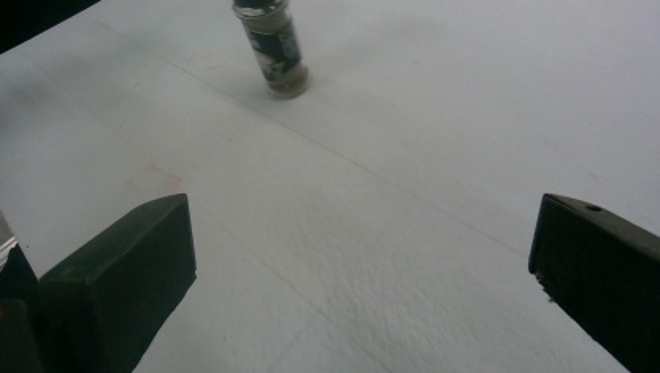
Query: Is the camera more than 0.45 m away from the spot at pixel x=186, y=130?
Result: No
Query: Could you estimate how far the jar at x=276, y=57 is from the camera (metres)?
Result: That's 0.268 m.
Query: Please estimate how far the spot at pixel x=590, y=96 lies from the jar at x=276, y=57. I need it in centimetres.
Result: Around 23.3 cm, point to point.
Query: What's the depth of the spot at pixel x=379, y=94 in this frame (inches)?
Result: I'd say 11.2 in.
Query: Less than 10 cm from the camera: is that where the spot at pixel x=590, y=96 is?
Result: No
